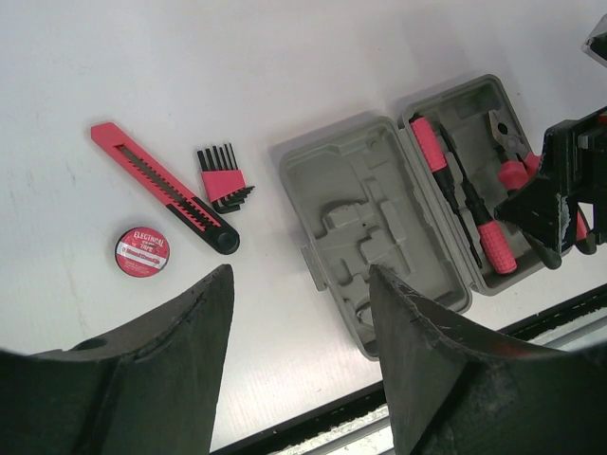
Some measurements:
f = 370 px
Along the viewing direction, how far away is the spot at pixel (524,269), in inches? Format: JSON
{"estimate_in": 14.3}
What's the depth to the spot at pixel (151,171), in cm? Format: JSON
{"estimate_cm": 31.6}
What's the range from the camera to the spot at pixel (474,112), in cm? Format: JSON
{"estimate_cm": 37.4}
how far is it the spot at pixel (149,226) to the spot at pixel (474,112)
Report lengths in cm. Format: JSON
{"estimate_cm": 33.4}
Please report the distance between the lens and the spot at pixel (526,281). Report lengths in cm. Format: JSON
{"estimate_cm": 38.8}
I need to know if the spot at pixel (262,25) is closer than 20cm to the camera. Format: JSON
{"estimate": false}
